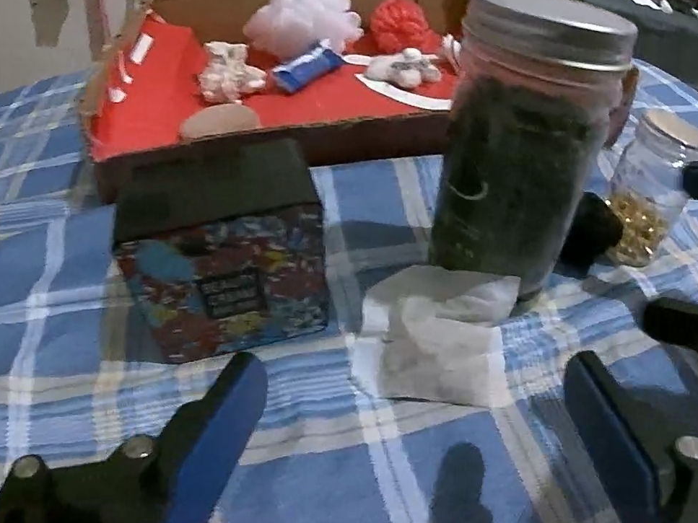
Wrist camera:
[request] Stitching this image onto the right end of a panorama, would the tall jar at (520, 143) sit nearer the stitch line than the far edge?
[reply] No
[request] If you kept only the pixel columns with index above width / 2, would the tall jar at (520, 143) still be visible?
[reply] Yes
